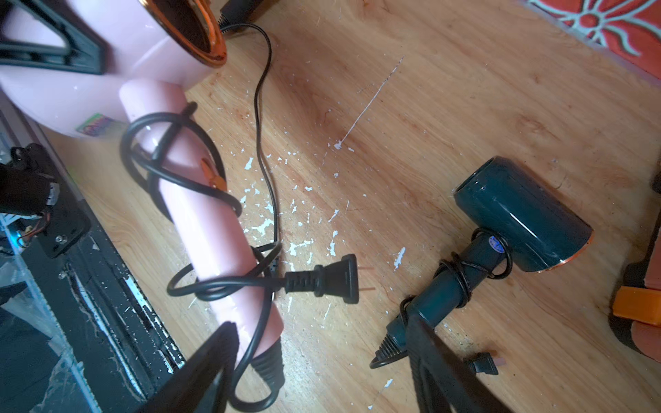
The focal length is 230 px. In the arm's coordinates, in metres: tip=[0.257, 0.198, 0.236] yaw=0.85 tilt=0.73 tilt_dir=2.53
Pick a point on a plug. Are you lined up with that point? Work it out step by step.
Plug: at (332, 279)
Spot straight below the gripper: (340, 287)
Offset right in the image ≈ 0.000 m
Offset up in the image ≈ 0.018 m
Image right, in the arm's axes = (cos(yaw), sin(yaw)) = (cos(0.85), sin(0.85)) = (0.660, 0.751)
Image up, in the arm's axes = (-sin(yaw), cos(yaw)) = (-0.751, 0.660)
Move = offset right · image right + offset up · image up = 0.000 · (0.660, 0.751) + 0.018 · (-0.751, 0.660) = (-0.014, 0.012) m
Goal = tip + move = (0.257, 0.198) + (-0.014, 0.012) = (0.243, 0.210) m
Distance to move = √((-0.014)² + 0.012²) = 0.018 m
Lined up (within 0.02 m)? 0.018 < 0.02, so yes
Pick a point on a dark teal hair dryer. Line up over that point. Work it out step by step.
Dark teal hair dryer: at (518, 221)
Spot straight below the gripper: (340, 287)
Offset right in the image ≈ 0.191 m
Offset up in the image ≈ 0.069 m
Image right, in the arm's axes = (cos(yaw), sin(yaw)) = (cos(0.85), sin(0.85)) = (0.660, 0.751)
Image up, in the arm's axes = (-sin(yaw), cos(yaw)) = (-0.751, 0.660)
Move = offset right · image right + offset up · image up = 0.191 · (0.660, 0.751) + 0.069 · (-0.751, 0.660) = (0.074, 0.189) m
Goal = tip + move = (0.257, 0.198) + (0.074, 0.189) = (0.331, 0.387) m
Distance to move = √(0.074² + 0.189²) = 0.203 m
Lined up before moving (within 0.02 m)? 0.203 ≥ 0.02, so no
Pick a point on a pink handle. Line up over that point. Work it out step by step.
Pink handle: at (204, 221)
Spot straight below the gripper: (340, 287)
Offset right in the image ≈ -0.071 m
Offset up in the image ≈ 0.047 m
Image right, in the arm's axes = (cos(yaw), sin(yaw)) = (cos(0.85), sin(0.85)) = (0.660, 0.751)
Image up, in the arm's axes = (-sin(yaw), cos(yaw)) = (-0.751, 0.660)
Move = offset right · image right + offset up · image up = -0.071 · (0.660, 0.751) + 0.047 · (-0.751, 0.660) = (-0.082, -0.022) m
Goal = tip + move = (0.257, 0.198) + (-0.082, -0.022) = (0.175, 0.176) m
Distance to move = √((-0.082)² + (-0.022)²) = 0.085 m
Lined up before moving (within 0.02 m)? 0.085 ≥ 0.02, so no
